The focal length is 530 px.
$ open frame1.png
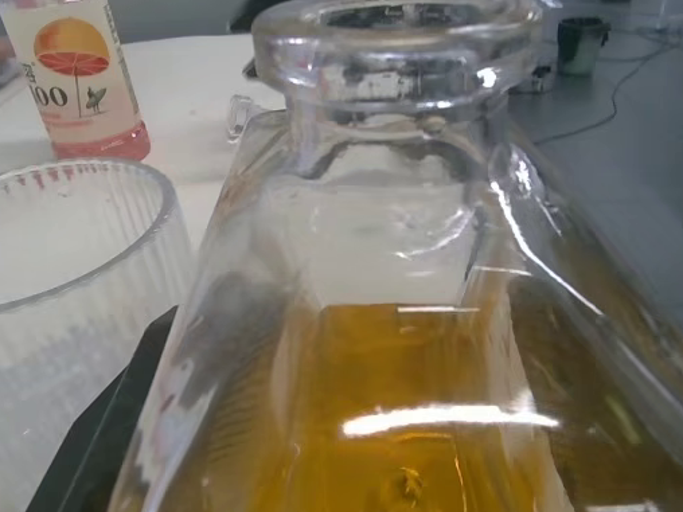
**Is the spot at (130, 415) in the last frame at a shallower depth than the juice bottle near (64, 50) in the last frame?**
Yes

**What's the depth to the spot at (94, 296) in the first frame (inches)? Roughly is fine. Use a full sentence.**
The range from the camera to the spot at (94, 296) in the first frame is 4 inches.

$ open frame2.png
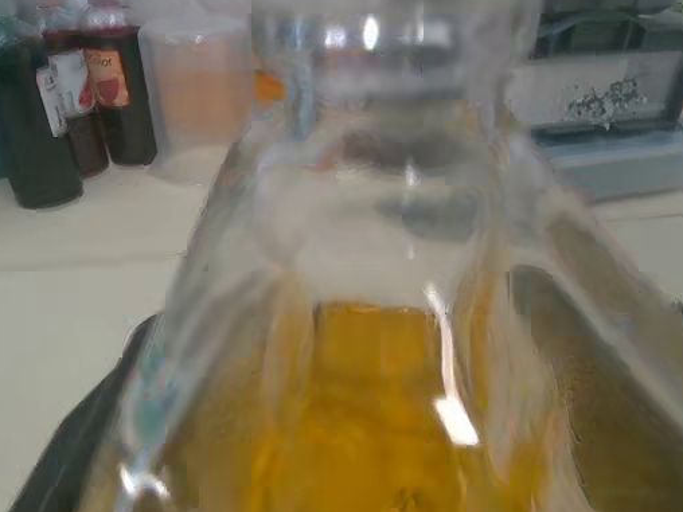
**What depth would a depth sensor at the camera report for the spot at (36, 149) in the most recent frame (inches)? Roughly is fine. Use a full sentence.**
The distance between the lens and the spot at (36, 149) in the most recent frame is 11 inches.

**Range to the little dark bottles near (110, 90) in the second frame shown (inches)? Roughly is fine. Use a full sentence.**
The z-distance from the camera to the little dark bottles near (110, 90) in the second frame shown is 13 inches.

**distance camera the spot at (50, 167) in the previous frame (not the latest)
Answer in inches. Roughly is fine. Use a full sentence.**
Relative to the camera, the spot at (50, 167) in the previous frame (not the latest) sits at a depth of 6 inches.

